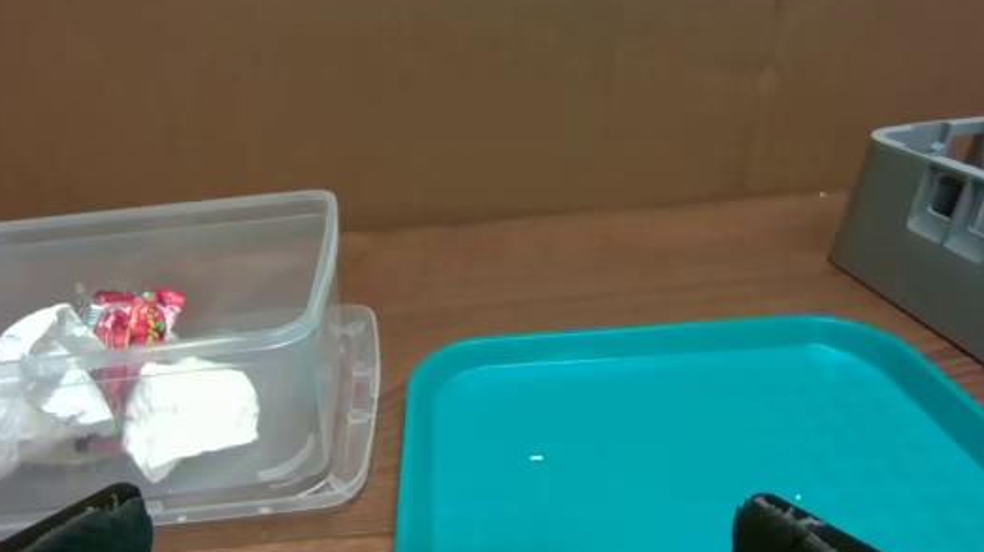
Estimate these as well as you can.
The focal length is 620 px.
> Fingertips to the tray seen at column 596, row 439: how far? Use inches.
around 10.2 inches
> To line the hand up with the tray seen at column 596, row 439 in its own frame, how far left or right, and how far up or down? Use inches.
3.3 inches right, 5.7 inches down
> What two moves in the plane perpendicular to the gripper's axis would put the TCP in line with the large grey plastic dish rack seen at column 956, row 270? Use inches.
12.7 inches right, 3.1 inches down
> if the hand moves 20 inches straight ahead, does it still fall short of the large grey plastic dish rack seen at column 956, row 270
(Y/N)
N
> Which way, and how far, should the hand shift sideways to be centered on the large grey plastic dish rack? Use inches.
12.7 inches right
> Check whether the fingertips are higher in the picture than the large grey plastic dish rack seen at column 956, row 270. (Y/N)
N
